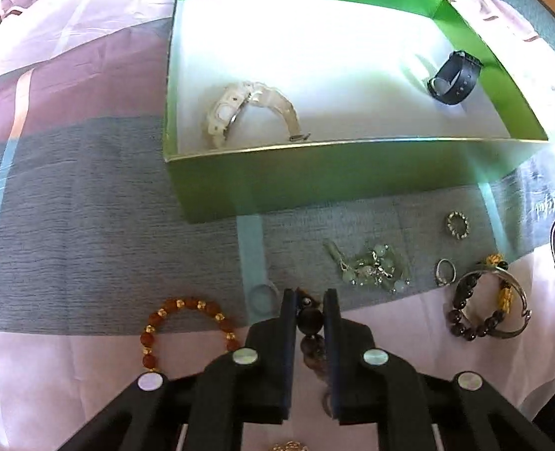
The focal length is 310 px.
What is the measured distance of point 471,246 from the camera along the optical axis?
20.7 centimetres

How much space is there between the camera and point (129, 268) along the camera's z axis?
16.9 centimetres

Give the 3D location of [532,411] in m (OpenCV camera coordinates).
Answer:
(0.213, 0.165, 0.157)

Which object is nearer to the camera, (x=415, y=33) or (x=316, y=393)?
(x=316, y=393)

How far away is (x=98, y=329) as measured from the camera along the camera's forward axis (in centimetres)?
15.3

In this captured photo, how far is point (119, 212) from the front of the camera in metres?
0.18

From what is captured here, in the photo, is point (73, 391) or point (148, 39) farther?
point (148, 39)

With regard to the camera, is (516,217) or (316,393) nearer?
(316,393)

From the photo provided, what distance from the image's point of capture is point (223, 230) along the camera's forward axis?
18.6 cm

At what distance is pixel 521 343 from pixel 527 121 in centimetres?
19.0

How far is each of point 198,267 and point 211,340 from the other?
1.70 inches

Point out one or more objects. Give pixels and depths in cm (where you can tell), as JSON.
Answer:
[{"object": "small ring", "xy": [446, 272]}, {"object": "sparkly ring", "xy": [457, 224]}, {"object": "white watch", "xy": [225, 109], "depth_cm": 16.8}, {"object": "green box", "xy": [358, 183], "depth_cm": 17.8}, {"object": "pale ring", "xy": [261, 297]}, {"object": "red bead bracelet", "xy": [188, 328]}]

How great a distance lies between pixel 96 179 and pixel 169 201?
5.9 cm

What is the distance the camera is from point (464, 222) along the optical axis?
21.3cm

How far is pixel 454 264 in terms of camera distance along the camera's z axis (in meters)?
0.20

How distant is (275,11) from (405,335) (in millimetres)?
297

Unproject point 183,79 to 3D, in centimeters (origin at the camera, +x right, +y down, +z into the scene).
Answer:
(-7.9, -11.7, 22.2)

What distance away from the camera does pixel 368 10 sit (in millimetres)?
251
